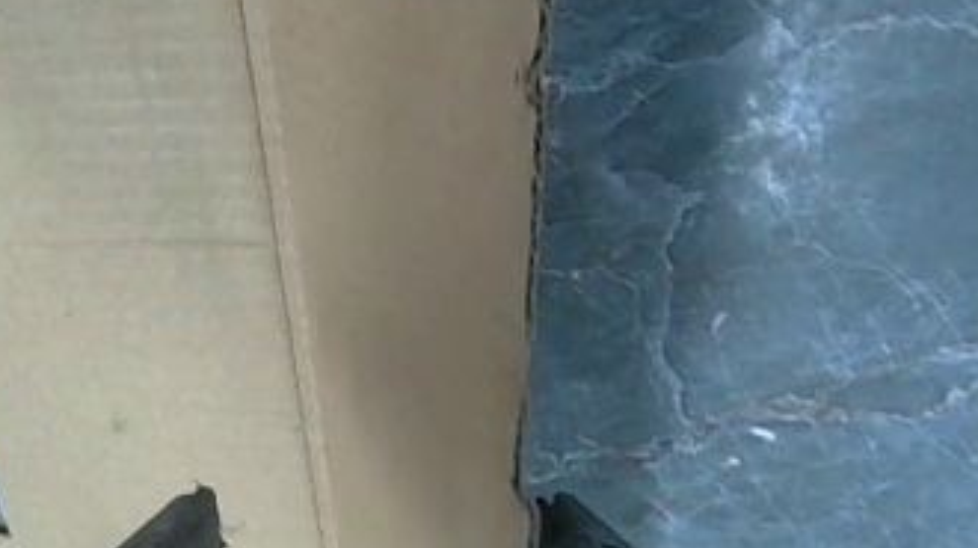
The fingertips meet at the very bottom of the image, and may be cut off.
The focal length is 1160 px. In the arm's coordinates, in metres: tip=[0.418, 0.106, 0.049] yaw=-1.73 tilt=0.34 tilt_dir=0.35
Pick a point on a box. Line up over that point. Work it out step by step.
Box: pixel (155, 105)
Where the gripper would land: (415, 370)
Offset right in the image: about -0.037 m
Offset up in the image: about 0.041 m
Image right, in the arm's axes = (cos(yaw), sin(yaw)) = (cos(-1.73), sin(-1.73)) = (-0.159, -0.987)
Image up, in the arm's axes = (-sin(yaw), cos(yaw)) = (0.987, -0.159)
Move = offset right * image right + offset up * image up = -0.037 * (-0.159, -0.987) + 0.041 * (0.987, -0.159) = (0.046, 0.030) m
Target = tip + move = (0.418, 0.106) + (0.046, 0.030) = (0.464, 0.136) m
Length of the move = sqrt(0.046^2 + 0.030^2) = 0.055 m
Lined up before the move (within 0.02 m)? 0.055 >= 0.02, so no
